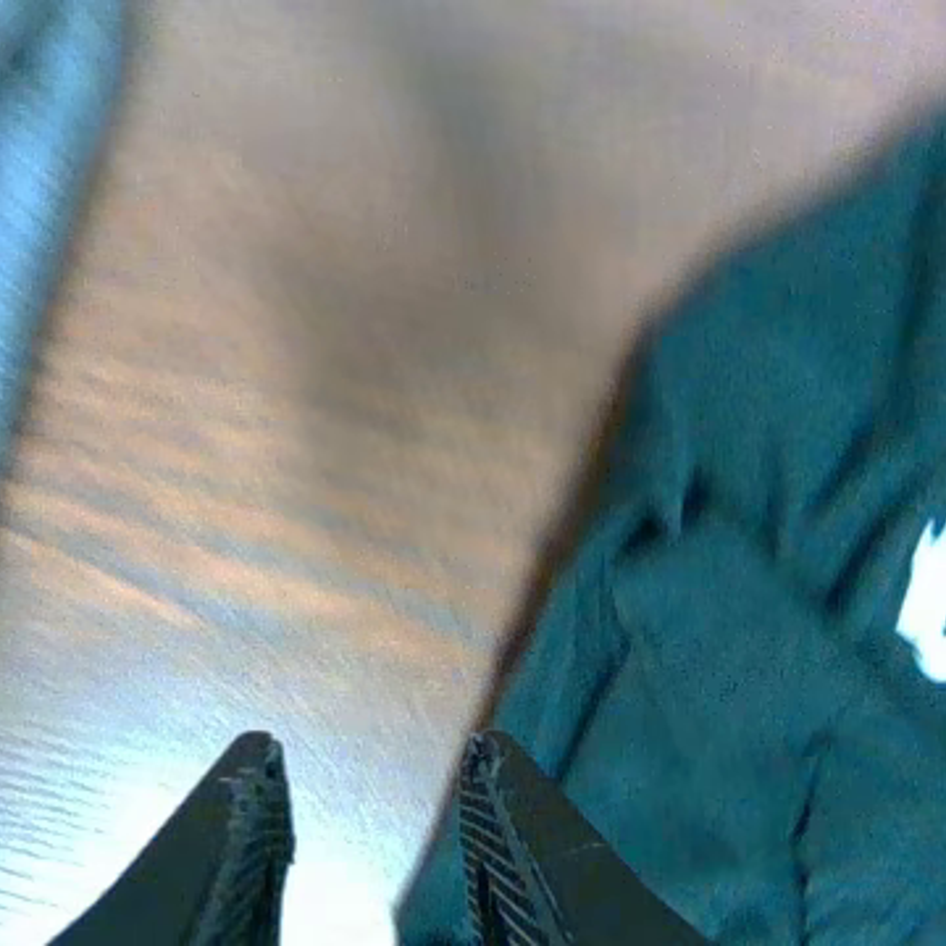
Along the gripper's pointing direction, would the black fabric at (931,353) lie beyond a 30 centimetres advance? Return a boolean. False
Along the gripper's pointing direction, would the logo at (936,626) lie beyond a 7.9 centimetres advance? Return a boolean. True
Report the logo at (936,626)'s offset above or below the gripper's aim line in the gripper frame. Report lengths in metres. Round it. 0.08 metres down
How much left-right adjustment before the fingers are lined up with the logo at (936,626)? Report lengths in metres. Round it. 0.17 metres right
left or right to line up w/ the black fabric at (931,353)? Right
